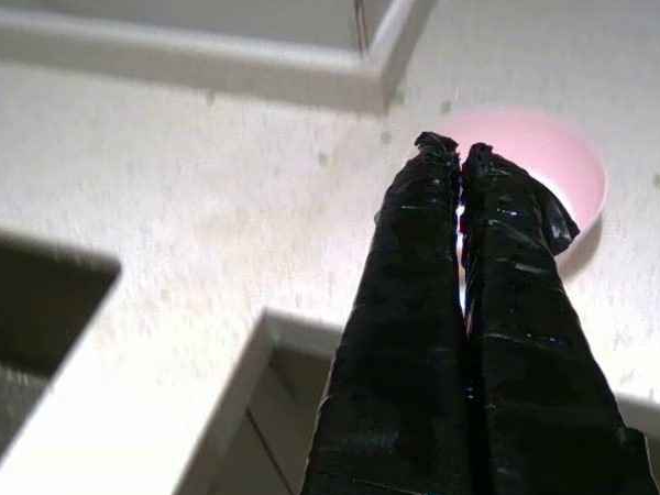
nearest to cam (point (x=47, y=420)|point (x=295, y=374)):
Point (x=47, y=420)
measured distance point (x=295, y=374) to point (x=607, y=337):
0.209 m
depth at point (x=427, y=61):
0.584 m
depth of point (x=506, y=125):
0.473 m
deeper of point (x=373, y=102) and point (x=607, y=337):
Point (x=373, y=102)
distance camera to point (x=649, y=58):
0.552 m
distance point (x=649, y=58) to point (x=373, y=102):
0.224 m
